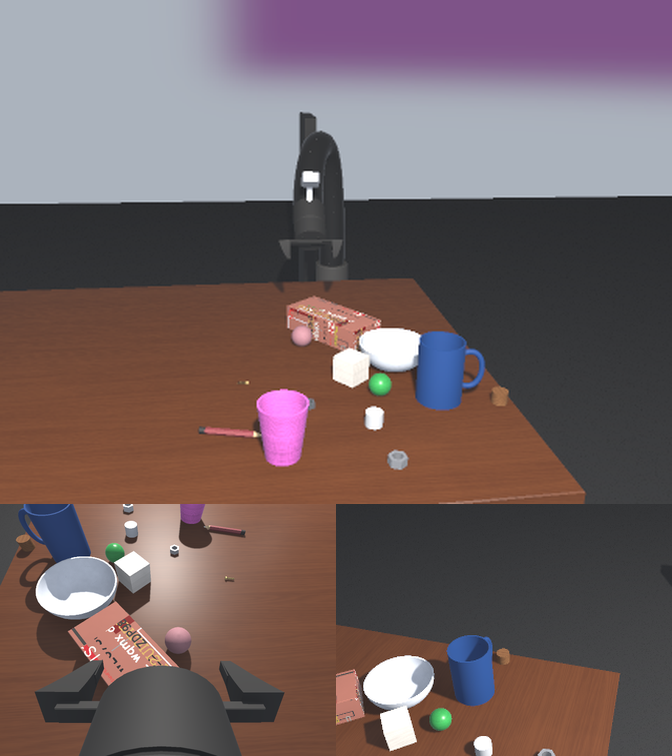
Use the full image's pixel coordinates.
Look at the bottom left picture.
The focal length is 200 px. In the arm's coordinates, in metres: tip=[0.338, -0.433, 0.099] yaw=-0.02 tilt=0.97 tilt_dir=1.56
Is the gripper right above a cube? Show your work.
Cube: at (133, 571)
Going straight down, the gripper lands at: (162, 694)
Error right in the picture ~ -0.054 m
Error up in the picture ~ 0.215 m
Picture right, in the arm's axes = (cos(yaw), sin(yaw)) = (cos(-0.02), sin(-0.02)) = (1.000, -0.020)
Picture up, in the arm's axes = (-sin(yaw), cos(yaw)) = (0.020, 1.000)
Move = error right * picture right + error up * picture up = -0.054 * (1.000, -0.020) + 0.215 * (0.020, 1.000) = (-0.050, 0.216) m
Goal = tip + move = (0.338, -0.433) + (-0.050, 0.216) = (0.288, -0.217) m
Length of the move = sqrt((-0.050)**2 + 0.216**2) = 0.222 m
Lined up (within 0.02 m)? 0.222 >= 0.02, so no
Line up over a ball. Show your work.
Ball: at (177, 640)
Going straight down, the gripper lands at: (162, 694)
Error right in the picture ~ 0.022 m
Error up in the picture ~ 0.080 m
Picture right, in the arm's axes = (cos(yaw), sin(yaw)) = (cos(-0.02), sin(-0.02)) = (1.000, -0.020)
Picture up, in the arm's axes = (-sin(yaw), cos(yaw)) = (0.020, 1.000)
Move = error right * picture right + error up * picture up = 0.022 * (1.000, -0.020) + 0.080 * (0.020, 1.000) = (0.024, 0.080) m
Goal = tip + move = (0.338, -0.433) + (0.024, 0.080) = (0.362, -0.353) m
Length of the move = sqrt(0.024**2 + 0.080**2) = 0.084 m
Already lined up (within 0.02 m)? 0.084 >= 0.02, so no
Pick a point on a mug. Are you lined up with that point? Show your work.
Mug: at (56, 530)
Going straight down, the gripper lands at: (162, 694)
Error right in the picture ~ -0.192 m
Error up in the picture ~ 0.278 m
Picture right, in the arm's axes = (cos(yaw), sin(yaw)) = (cos(-0.02), sin(-0.02)) = (1.000, -0.020)
Picture up, in the arm's axes = (-sin(yaw), cos(yaw)) = (0.020, 1.000)
Move = error right * picture right + error up * picture up = -0.192 * (1.000, -0.020) + 0.278 * (0.020, 1.000) = (-0.186, 0.282) m
Goal = tip + move = (0.338, -0.433) + (-0.186, 0.282) = (0.152, -0.151) m
Length of the move = sqrt((-0.186)**2 + 0.282**2) = 0.338 m
Lined up (within 0.02 m)? 0.338 >= 0.02, so no
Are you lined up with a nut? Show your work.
Nut: at (174, 549)
Going straight down, the gripper lands at: (162, 694)
Error right in the picture ~ 0.024 m
Error up in the picture ~ 0.324 m
Picture right, in the arm's axes = (cos(yaw), sin(yaw)) = (cos(-0.02), sin(-0.02)) = (1.000, -0.020)
Picture up, in the arm's axes = (-sin(yaw), cos(yaw)) = (0.020, 1.000)
Move = error right * picture right + error up * picture up = 0.024 * (1.000, -0.020) + 0.324 * (0.020, 1.000) = (0.030, 0.324) m
Goal = tip + move = (0.338, -0.433) + (0.030, 0.324) = (0.368, -0.109) m
Length of the move = sqrt(0.030**2 + 0.324**2) = 0.325 m
Lined up (within 0.02 m)? 0.325 >= 0.02, so no
